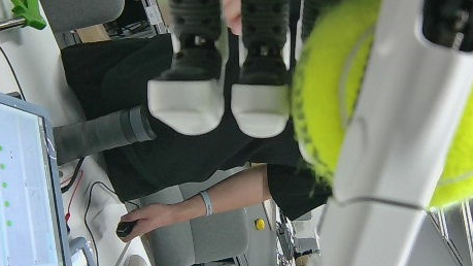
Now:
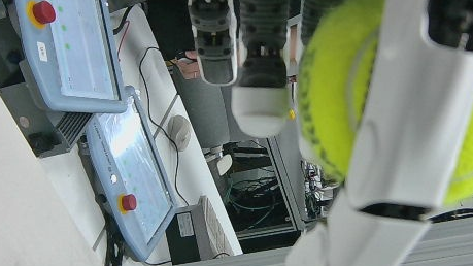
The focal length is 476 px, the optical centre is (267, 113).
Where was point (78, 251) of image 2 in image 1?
out of view
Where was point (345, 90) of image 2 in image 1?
moved
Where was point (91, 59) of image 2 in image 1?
[34, 229]
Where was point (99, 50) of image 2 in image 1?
[45, 217]
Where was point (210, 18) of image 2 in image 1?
moved
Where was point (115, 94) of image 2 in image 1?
[60, 261]
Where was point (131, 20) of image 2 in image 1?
[86, 165]
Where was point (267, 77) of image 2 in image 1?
moved
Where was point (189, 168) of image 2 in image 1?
out of view
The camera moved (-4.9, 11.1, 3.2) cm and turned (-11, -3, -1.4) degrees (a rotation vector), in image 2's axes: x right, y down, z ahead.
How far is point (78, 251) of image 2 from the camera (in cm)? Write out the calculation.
Same point in image 1: out of view, so can't triangulate
Depth by eye: about 62.7 cm
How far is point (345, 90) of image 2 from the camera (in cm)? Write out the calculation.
Same point in image 1: it moved, so can't triangulate
Depth by eye: about 10.2 cm
